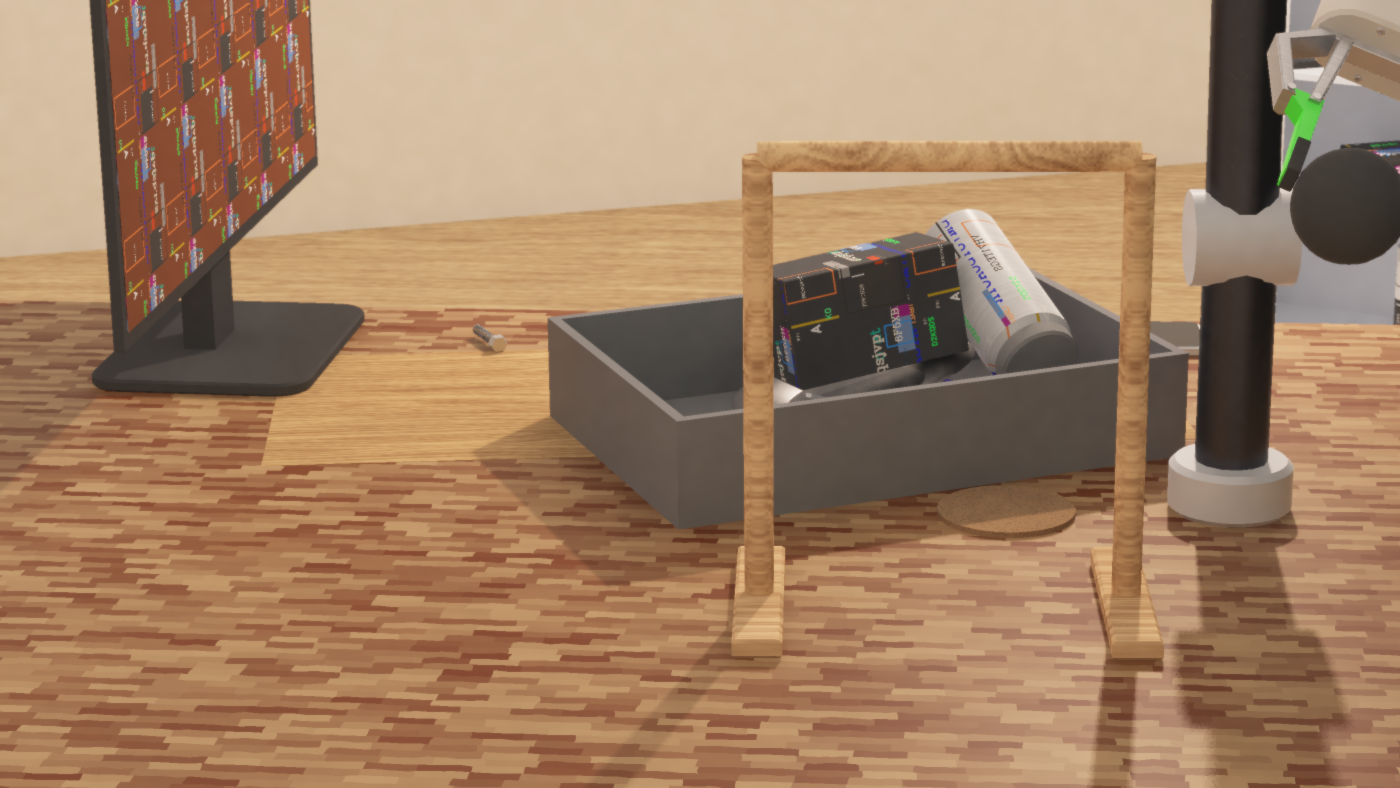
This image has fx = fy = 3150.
### Judging from the image, how far is point (1211, 107) from the ball at (1347, 206)?
0.36m or so.

### What's the as-the-crow-flies distance from the box at (866, 310) to the jar at (1003, 299)?
Around 0.10m.

### how far between the bolt at (491, 339) and point (1026, 261)
2.98m or so.

### How far away from the viewer does the ball at (1347, 206) sit?
Close to 1.67m.

### I'd like the distance from the camera to the jar at (1003, 299).
Roughly 2.20m from the viewpoint.

